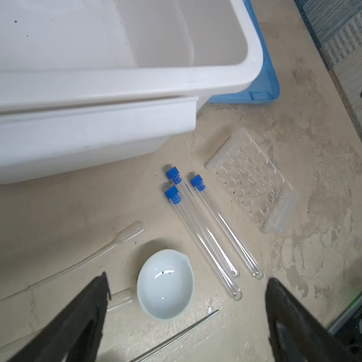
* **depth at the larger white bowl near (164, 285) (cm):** 23
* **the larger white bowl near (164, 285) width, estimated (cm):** 7
